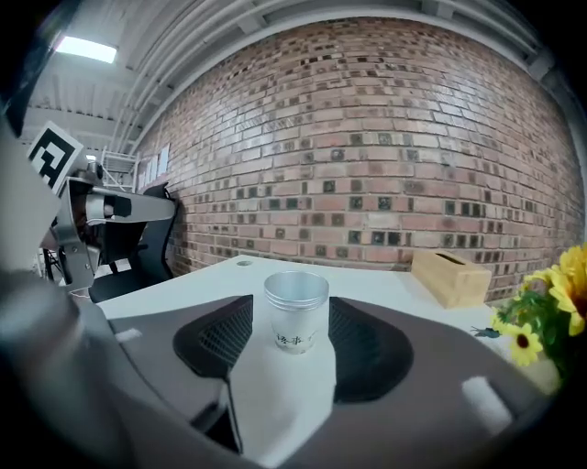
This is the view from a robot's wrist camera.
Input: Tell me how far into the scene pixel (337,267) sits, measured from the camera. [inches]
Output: 17.9 inches from the camera.
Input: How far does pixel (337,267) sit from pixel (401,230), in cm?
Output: About 24.9 centimeters.
